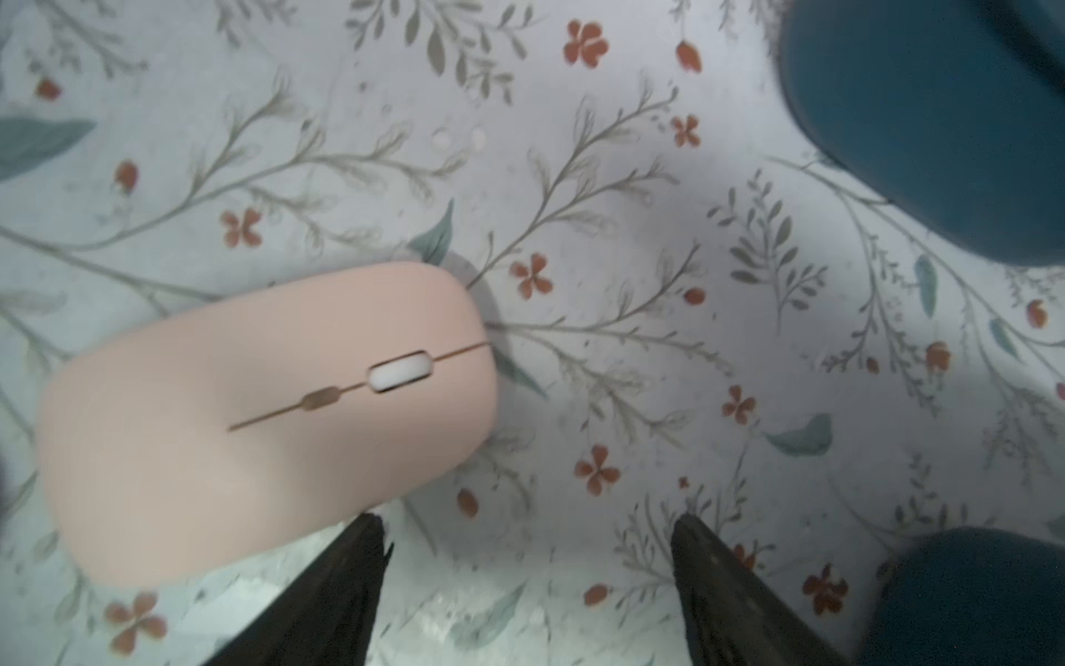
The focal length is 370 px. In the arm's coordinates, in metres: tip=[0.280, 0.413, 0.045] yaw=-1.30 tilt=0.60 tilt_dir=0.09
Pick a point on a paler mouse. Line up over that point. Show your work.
Paler mouse: pixel (268, 412)
Spot straight below the gripper: (521, 509)
Offset right in the picture ≈ -0.066 m
Offset up in the picture ≈ 0.030 m
Picture right, in the arm's axes = (cos(yaw), sin(yaw)) = (cos(-1.30), sin(-1.30)) = (0.267, -0.964)
Picture up, in the arm's axes = (-sin(yaw), cos(yaw)) = (0.964, 0.267)
Move = offset right × picture right + offset up × picture up = -0.066 × (0.267, -0.964) + 0.030 × (0.964, 0.267) = (0.011, 0.072) m
Target = tip + move = (0.280, 0.413) + (0.011, 0.072) = (0.291, 0.485) m
Distance to move = √(0.011² + 0.072²) = 0.073 m
Lined up before the move (within 0.02 m)? 0.073 ≥ 0.02, so no
